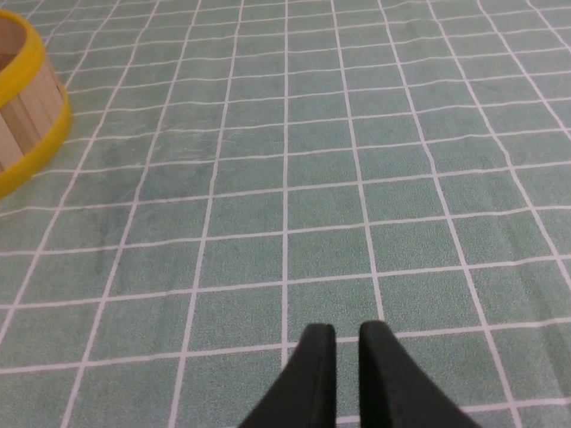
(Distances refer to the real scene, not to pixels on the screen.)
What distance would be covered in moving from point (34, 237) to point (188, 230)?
9.6 centimetres

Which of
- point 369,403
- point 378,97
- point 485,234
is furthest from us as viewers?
point 378,97

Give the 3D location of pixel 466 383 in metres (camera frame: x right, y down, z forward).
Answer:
(0.079, 0.075, 0.232)

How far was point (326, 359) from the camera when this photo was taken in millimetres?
98

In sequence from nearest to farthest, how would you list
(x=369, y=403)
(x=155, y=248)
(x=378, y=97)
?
(x=369, y=403), (x=155, y=248), (x=378, y=97)

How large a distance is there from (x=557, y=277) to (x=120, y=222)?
255mm

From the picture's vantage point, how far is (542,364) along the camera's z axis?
234mm

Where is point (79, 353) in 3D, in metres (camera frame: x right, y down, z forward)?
(-0.101, 0.069, 0.273)

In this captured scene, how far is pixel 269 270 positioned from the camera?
0.981ft

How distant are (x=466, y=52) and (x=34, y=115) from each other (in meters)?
0.349

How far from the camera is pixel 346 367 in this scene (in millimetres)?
247

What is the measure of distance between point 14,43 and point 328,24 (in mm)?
280

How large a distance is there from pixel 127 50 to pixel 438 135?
32.7cm

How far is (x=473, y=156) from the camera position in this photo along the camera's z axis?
35.5 cm

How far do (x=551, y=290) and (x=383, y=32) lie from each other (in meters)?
0.332

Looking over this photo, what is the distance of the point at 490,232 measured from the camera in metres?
0.300

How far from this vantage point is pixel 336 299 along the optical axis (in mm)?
277

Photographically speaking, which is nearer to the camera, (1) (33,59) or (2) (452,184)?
(2) (452,184)

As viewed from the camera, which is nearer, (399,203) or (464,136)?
(399,203)

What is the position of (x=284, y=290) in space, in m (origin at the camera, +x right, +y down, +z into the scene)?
(0.000, 0.041, 0.287)

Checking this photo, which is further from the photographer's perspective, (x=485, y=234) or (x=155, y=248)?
(x=155, y=248)

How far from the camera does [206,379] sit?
252mm

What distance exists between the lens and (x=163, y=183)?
14.62 inches
